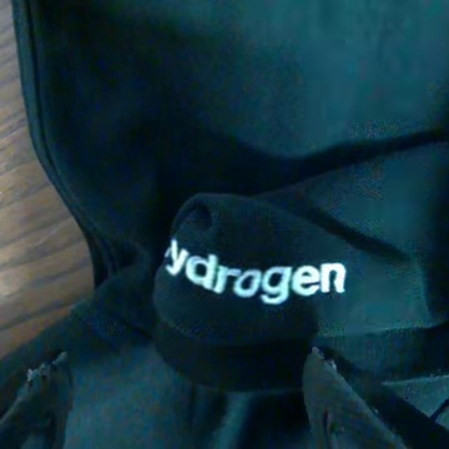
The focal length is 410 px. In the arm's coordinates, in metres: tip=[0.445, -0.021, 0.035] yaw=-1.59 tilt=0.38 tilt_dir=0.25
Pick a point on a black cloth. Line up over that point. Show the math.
Black cloth: pixel (312, 155)
Spot straight below the gripper: (185, 363)
Offset right in the picture ≈ 0.035 m
Offset up in the picture ≈ 0.053 m
Picture right, in the arm's axes = (cos(yaw), sin(yaw)) = (cos(-1.59), sin(-1.59)) = (-0.019, -1.000)
Picture up, in the arm's axes = (-sin(yaw), cos(yaw)) = (1.000, -0.019)
Move = offset right × picture right + offset up × picture up = 0.035 × (-0.019, -1.000) + 0.053 × (1.000, -0.019) = (0.052, -0.036) m
New position = tip + move = (0.445, -0.021) + (0.052, -0.036) = (0.497, -0.057) m
Length of the move = √(0.052² + (-0.036)²) = 0.063 m
Lined up already (within 0.02 m)? 0.063 ≥ 0.02, so no
